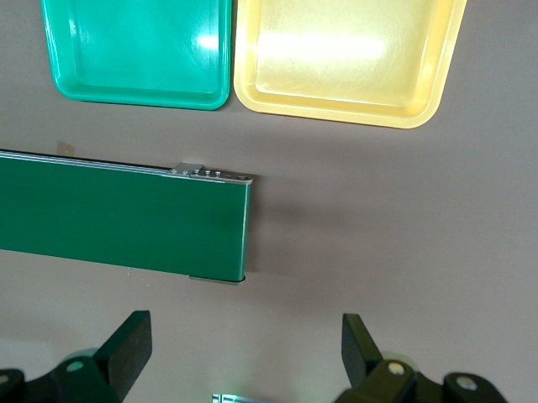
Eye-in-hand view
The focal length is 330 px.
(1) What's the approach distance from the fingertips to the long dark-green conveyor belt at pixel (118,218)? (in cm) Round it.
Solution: 30 centimeters
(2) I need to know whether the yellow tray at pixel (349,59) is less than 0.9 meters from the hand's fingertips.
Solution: yes
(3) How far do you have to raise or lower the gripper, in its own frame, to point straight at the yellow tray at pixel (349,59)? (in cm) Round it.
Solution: up by 22 centimeters
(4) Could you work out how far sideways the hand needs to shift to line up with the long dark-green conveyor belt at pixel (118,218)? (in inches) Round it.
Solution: left by 8 inches
